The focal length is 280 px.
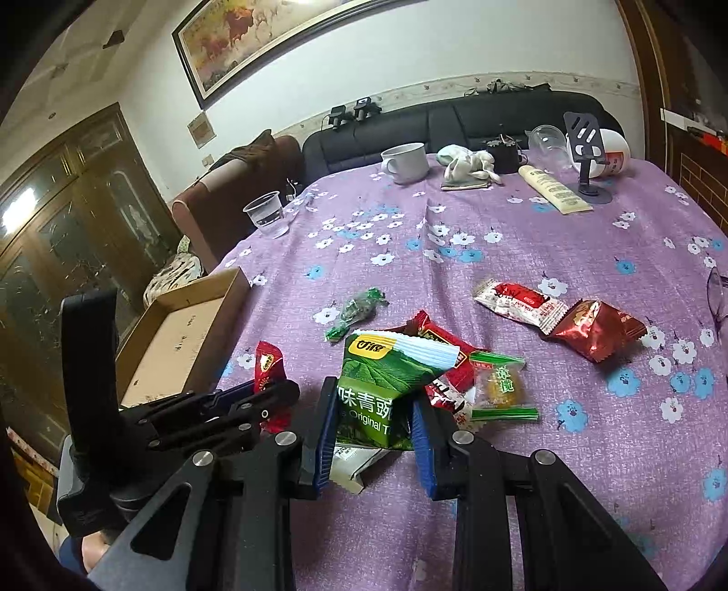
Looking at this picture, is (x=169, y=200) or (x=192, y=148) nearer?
(x=192, y=148)

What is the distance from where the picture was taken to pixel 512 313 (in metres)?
0.196

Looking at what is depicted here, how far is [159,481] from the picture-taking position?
2.85 inches

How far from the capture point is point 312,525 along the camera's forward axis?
132mm

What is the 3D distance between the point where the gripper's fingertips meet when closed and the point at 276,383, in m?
0.083

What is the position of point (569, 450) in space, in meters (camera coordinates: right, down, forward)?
(0.114, 0.080, 0.118)

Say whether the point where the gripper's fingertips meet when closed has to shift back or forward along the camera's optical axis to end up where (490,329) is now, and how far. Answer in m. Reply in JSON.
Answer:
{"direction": "forward", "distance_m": 0.071}

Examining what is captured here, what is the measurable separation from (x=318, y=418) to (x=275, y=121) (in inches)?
86.81

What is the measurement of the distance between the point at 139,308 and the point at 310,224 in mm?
3095

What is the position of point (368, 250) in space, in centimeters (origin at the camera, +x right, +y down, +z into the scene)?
(-0.4, -7.6, 33.6)

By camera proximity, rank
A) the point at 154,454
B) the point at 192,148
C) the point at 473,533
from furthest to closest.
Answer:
the point at 192,148 → the point at 154,454 → the point at 473,533

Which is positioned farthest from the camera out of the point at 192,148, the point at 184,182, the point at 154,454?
the point at 184,182

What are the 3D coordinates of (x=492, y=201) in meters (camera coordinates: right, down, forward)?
(0.166, -0.154, 0.339)

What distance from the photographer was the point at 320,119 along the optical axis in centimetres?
153.4

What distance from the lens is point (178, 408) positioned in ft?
0.484

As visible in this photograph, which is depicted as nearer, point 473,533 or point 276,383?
point 473,533

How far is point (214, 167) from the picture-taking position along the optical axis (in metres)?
1.253

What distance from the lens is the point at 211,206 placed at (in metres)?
1.181

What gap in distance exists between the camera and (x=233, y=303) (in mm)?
320

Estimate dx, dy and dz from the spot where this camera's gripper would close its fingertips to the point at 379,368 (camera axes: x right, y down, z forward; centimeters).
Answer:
(0.2, -1.4, -1.8)

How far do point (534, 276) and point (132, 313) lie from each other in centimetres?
342.0

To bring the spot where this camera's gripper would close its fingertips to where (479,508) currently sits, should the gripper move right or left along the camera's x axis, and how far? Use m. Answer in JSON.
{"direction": "right", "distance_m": 0.024}

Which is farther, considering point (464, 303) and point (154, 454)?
point (464, 303)

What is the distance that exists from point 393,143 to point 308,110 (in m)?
0.755

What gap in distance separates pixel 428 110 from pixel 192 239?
4.669 ft

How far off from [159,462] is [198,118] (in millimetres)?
2818

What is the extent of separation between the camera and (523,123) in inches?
38.70
